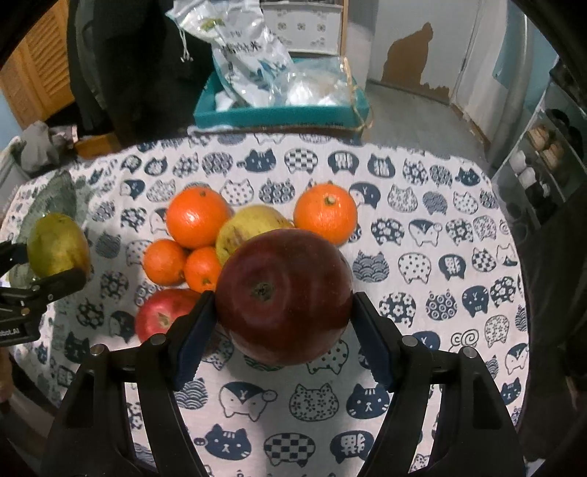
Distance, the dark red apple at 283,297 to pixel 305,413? ~138 millimetres
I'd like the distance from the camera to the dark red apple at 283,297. ~86 millimetres
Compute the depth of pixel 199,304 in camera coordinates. ~94 millimetres
